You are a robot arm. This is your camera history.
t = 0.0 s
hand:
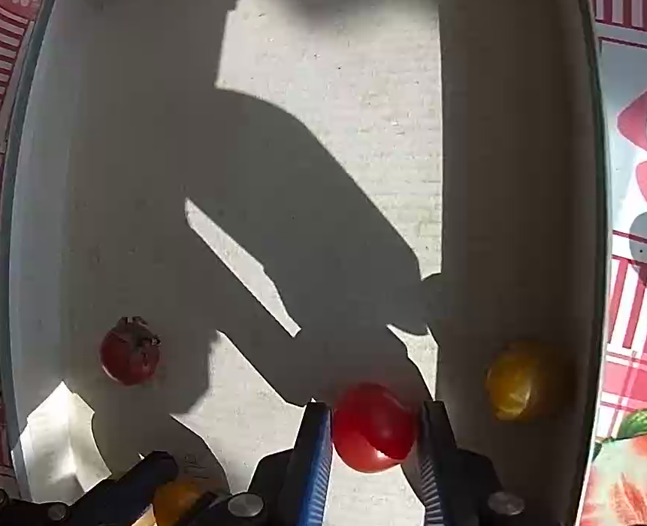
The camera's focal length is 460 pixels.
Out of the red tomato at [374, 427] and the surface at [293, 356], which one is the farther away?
The surface at [293, 356].
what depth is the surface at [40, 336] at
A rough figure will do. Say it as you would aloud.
Eighteen centimetres.
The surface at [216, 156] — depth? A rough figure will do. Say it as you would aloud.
Sixteen centimetres.
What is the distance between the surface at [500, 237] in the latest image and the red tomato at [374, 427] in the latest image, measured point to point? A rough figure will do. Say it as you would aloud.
Six centimetres.
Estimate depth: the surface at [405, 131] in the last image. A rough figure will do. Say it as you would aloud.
Thirteen centimetres.
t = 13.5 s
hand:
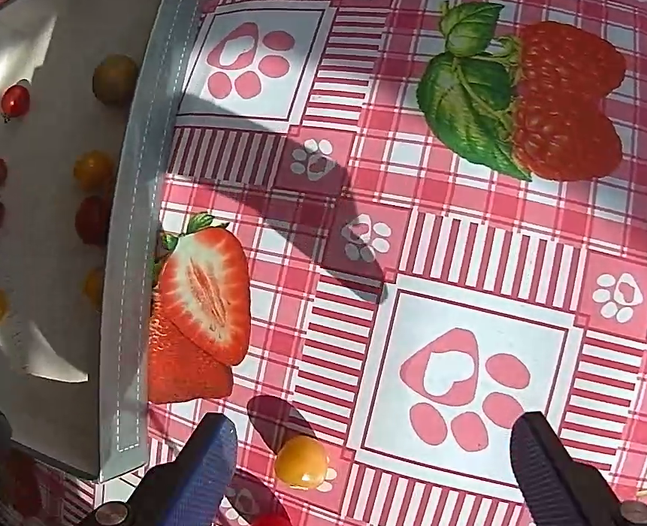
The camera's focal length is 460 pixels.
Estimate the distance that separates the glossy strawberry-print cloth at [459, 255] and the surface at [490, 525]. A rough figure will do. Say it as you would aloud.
Eleven centimetres.
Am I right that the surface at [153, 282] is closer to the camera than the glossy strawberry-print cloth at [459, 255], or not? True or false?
False.
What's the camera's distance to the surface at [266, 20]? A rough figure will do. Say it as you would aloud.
Twenty-one centimetres.
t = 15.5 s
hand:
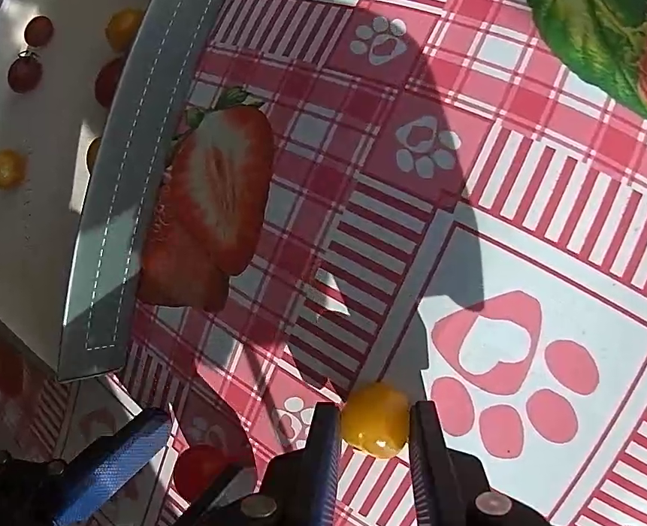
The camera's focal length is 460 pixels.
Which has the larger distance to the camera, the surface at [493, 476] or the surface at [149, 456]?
The surface at [149, 456].
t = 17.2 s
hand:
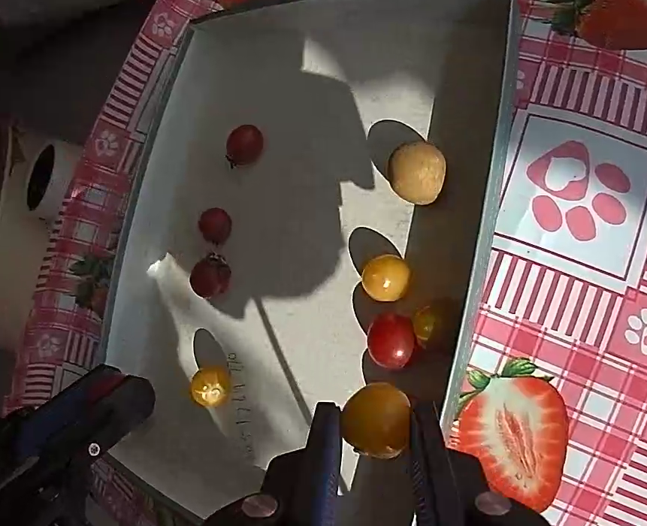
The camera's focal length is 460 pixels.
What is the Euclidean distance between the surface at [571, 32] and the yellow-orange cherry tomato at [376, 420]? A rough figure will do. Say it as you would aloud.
Twenty-one centimetres.
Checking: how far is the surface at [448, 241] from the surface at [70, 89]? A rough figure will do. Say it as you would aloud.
One hundred seventy-four centimetres.
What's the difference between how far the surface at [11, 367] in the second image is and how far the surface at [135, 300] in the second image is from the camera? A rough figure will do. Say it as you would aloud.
Four centimetres.
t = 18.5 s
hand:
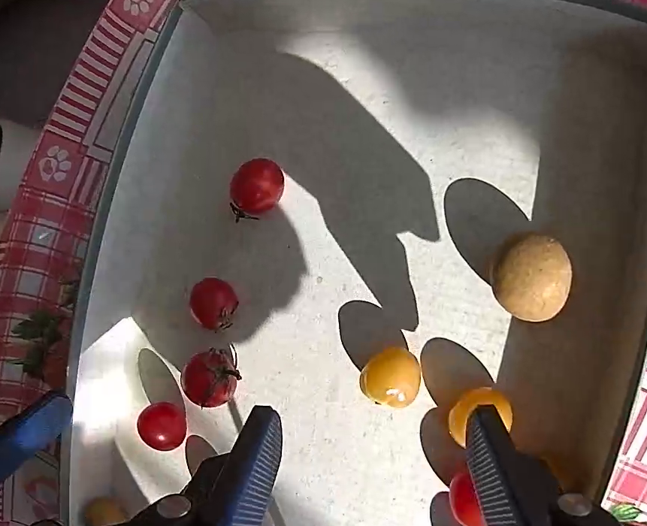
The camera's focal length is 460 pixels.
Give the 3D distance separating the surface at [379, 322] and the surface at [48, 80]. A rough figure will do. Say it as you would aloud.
One hundred thirty-seven centimetres.
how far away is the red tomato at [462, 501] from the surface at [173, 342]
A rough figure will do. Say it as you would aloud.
Fourteen centimetres.
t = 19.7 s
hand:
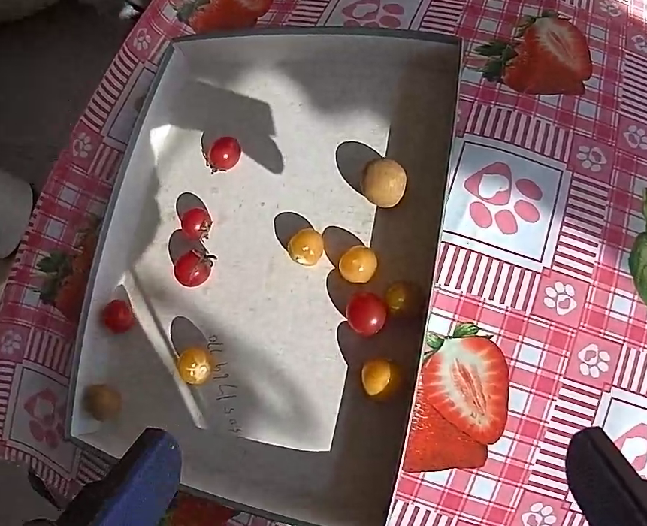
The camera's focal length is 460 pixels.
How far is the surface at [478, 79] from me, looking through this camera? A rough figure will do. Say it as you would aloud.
Twenty-nine centimetres.
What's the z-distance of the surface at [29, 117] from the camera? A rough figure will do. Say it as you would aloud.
One hundred twenty-eight centimetres.
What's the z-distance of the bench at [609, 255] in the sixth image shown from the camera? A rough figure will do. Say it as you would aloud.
Twenty-four centimetres.
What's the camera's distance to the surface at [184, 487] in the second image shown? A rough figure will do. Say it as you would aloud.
Eight centimetres.
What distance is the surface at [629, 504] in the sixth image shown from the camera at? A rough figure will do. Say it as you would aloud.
Seven centimetres.
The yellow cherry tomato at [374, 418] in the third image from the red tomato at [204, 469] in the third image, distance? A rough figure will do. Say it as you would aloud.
Six centimetres.
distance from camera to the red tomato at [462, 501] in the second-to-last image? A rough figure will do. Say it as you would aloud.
Thirteen centimetres.
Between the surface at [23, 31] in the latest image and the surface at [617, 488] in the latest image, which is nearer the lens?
The surface at [617, 488] in the latest image.
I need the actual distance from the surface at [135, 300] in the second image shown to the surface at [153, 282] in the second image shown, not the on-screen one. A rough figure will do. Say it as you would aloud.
Two centimetres.
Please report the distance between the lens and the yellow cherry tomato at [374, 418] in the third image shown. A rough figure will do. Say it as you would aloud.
Twelve centimetres.
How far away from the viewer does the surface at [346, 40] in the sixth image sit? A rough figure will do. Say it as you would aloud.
Twenty-eight centimetres.
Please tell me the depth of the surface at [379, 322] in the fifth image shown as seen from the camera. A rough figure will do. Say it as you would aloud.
Seventeen centimetres.
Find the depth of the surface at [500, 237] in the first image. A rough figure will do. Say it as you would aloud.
Twelve centimetres.
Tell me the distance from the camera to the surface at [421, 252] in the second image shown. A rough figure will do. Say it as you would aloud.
Seventeen centimetres.
